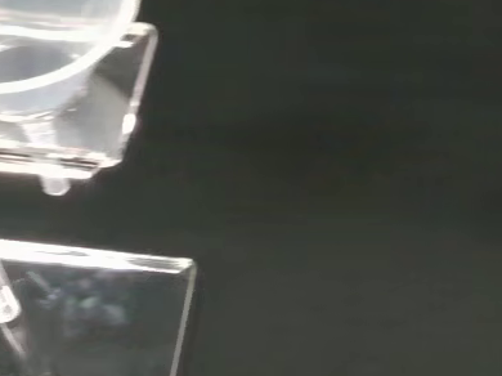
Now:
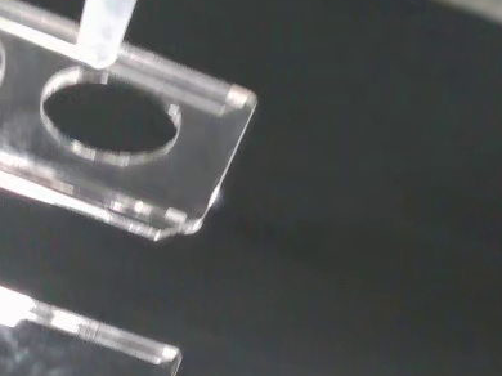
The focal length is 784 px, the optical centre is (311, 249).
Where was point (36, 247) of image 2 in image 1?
hidden
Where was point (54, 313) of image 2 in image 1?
[73, 253]
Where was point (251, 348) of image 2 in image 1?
[259, 239]
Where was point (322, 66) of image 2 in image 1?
out of view
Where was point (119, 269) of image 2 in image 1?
[124, 196]
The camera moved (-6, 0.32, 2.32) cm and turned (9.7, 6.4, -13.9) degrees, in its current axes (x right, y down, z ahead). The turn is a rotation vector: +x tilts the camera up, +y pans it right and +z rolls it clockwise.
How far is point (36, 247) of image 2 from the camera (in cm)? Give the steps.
Match in image 1: hidden, so can't triangulate
Depth ≈ 47.0 cm
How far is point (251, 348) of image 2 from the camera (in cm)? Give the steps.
Match in image 1: (259, 239)
Lens distortion: small
With the camera's turn undone = (259, 239) rotated by (-9.7, -6.4, 13.9) degrees = (157, 349)
Disparity in x = 157 - 251 = -94 px
Pixels from centre = 157 - 311 = -154 px
Depth = (focal length × move right - pixels from centre × move ahead) / disparity = (784 × (-6) - (-154) × 2.32) / (-94) = (-4704 - (-357.28)) / (-94) = -4346.72 / (-94) = 46.2 cm
